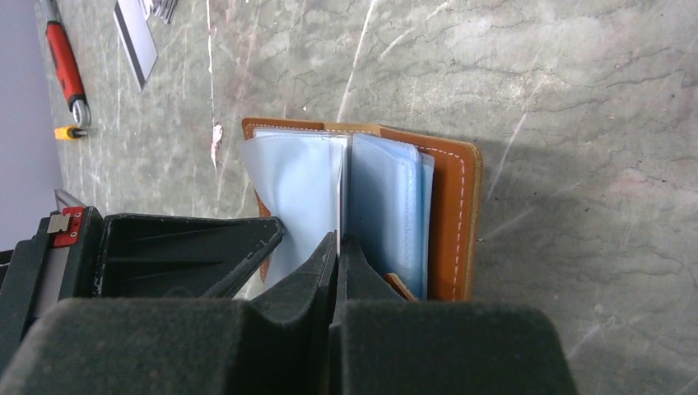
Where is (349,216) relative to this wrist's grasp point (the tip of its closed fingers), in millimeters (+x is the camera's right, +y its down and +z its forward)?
(3, -10, 4)

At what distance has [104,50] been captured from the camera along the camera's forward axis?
0.361m

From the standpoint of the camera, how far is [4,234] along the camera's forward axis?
1.890ft

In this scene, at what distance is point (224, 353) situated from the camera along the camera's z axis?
31mm

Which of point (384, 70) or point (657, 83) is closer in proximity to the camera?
point (657, 83)

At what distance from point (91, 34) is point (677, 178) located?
1.625 ft

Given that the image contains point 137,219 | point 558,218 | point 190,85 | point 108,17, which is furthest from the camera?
point 108,17

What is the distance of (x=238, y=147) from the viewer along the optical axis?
22.6 centimetres

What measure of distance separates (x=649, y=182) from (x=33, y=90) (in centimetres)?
77.2

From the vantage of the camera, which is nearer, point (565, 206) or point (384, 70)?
point (565, 206)

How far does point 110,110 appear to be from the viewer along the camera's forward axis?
374 mm

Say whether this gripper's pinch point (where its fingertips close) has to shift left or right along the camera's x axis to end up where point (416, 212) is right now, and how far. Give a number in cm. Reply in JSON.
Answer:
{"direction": "right", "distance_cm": 2.7}

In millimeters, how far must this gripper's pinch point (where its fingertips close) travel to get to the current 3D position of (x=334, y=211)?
21

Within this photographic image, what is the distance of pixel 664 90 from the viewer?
3.62 inches

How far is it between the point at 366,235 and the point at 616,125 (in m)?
0.090

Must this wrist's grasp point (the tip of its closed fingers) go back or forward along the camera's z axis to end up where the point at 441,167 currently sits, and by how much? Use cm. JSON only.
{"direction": "back", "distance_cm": 2.9}

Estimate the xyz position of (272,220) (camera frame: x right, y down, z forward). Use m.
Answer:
(-0.045, 0.014, 0.193)

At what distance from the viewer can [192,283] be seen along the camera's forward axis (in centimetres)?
16.4

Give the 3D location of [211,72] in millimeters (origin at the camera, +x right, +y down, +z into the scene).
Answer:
(-94, -81, 233)

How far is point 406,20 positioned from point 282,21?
7.6 cm

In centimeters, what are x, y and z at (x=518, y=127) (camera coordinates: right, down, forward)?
(5.3, -2.2, 11.7)

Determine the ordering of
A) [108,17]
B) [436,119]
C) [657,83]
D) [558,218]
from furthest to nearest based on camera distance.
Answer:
1. [108,17]
2. [436,119]
3. [558,218]
4. [657,83]

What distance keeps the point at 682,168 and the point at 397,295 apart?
0.082m

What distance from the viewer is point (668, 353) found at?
0.100 metres

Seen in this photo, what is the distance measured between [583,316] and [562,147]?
0.054 meters

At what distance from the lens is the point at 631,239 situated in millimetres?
101

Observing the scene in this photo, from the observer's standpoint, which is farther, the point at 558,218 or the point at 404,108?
the point at 404,108
